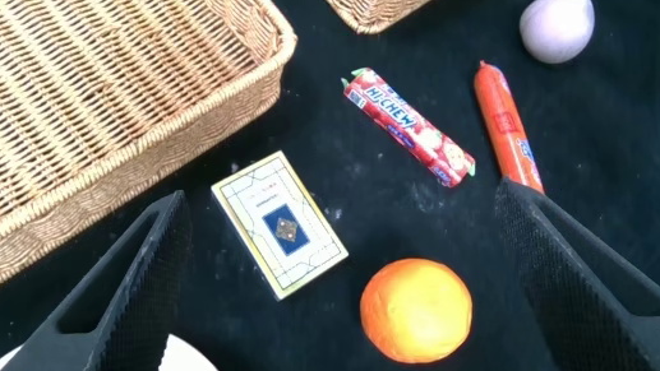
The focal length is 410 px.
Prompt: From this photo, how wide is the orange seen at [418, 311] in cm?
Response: 7.2 centimeters

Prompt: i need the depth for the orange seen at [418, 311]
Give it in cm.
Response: 25.0 centimeters

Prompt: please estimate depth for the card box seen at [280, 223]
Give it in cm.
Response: 29.9 centimeters

